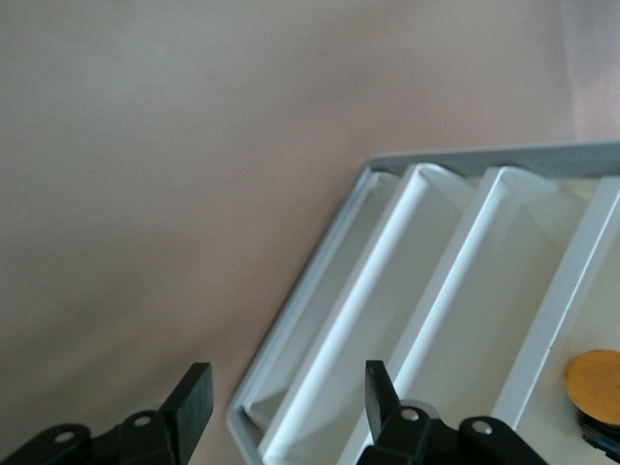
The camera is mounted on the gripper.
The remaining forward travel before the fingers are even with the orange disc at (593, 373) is 3.4 cm.
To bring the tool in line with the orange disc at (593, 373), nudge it right.
